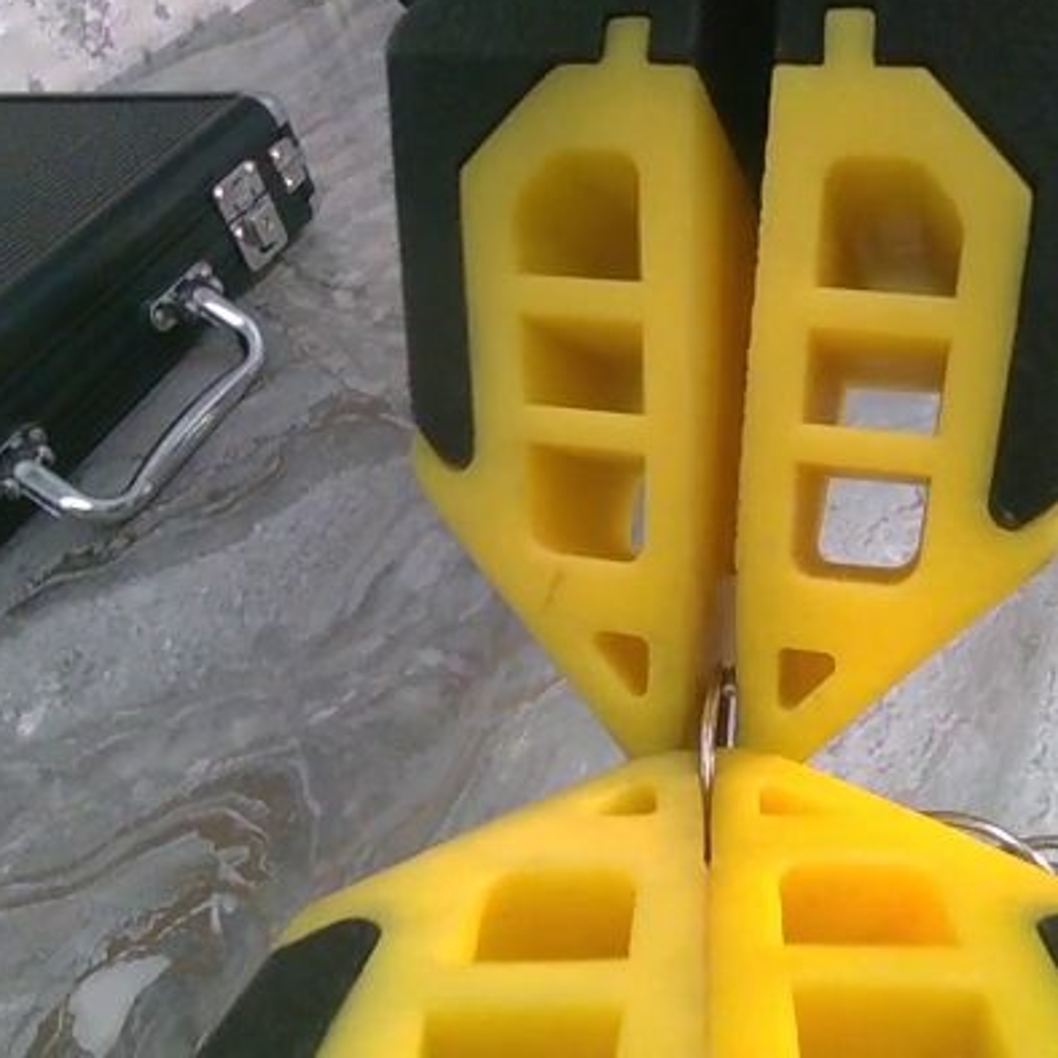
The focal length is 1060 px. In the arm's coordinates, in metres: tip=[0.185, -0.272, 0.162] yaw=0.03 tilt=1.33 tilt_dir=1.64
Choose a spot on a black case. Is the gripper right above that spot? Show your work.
Black case: pixel (4, 237)
Going straight down, the gripper lands: below the image
Gap right in the image: about -0.267 m
Gap up in the image: about 0.282 m
Image right, in the arm's axes = (cos(yaw), sin(yaw)) = (cos(0.03), sin(0.03)) = (1.000, 0.030)
Image up, in the arm's axes = (-sin(yaw), cos(yaw)) = (-0.030, 1.000)
Move = gap right * image right + gap up * image up = -0.267 * (1.000, 0.030) + 0.282 * (-0.030, 1.000) = (-0.275, 0.274) m
New position = tip + move = (0.185, -0.272) + (-0.275, 0.274) = (-0.090, 0.002) m
Length of the move = sqrt((-0.275)^2 + 0.274^2) = 0.388 m
Lined up (within 0.02 m)? 0.388 >= 0.02, so no
